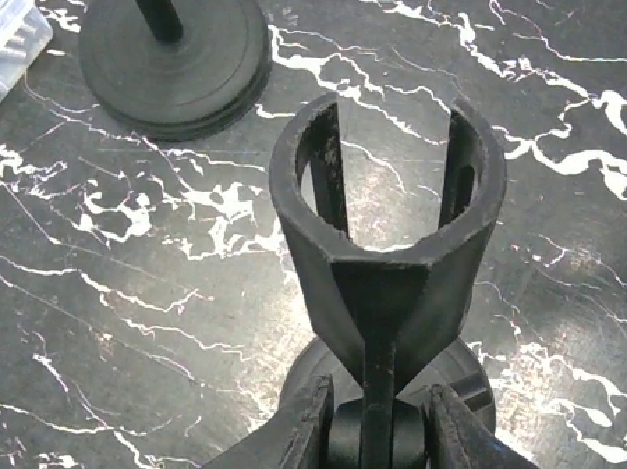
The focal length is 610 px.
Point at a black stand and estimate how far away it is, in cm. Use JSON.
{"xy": [172, 32], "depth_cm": 33.1}
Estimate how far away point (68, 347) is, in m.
0.326
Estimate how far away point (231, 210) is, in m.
0.343
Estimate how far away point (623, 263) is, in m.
0.351
